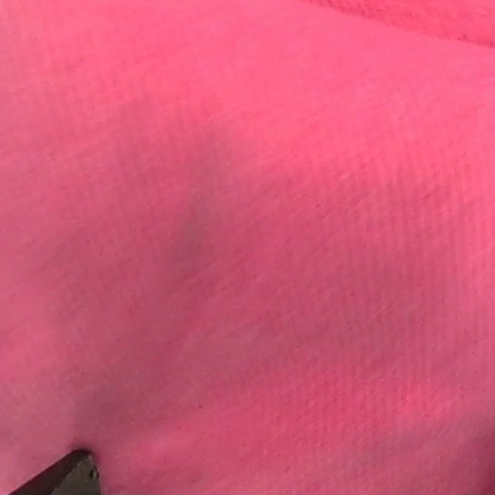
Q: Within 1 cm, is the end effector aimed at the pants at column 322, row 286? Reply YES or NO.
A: NO
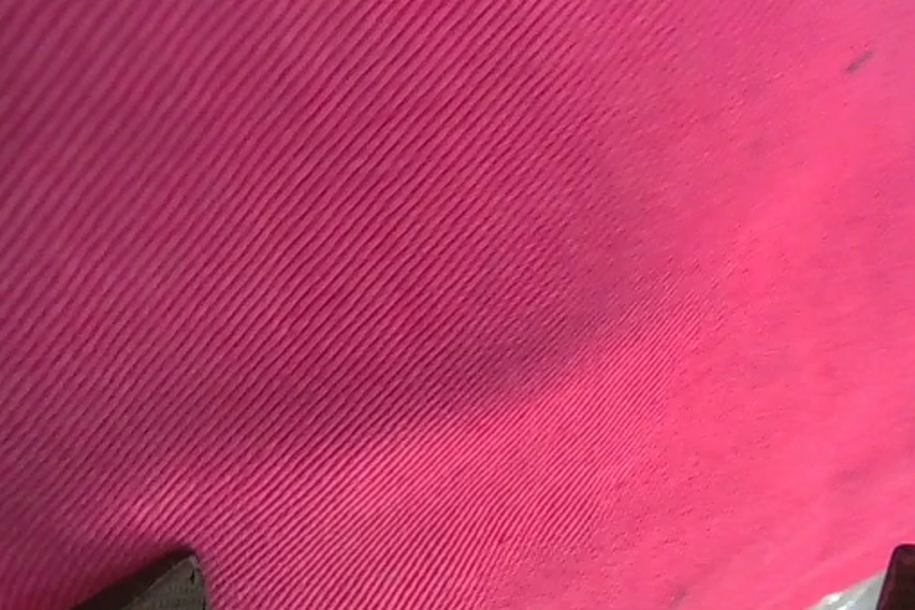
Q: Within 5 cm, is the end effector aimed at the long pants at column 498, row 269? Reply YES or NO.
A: YES
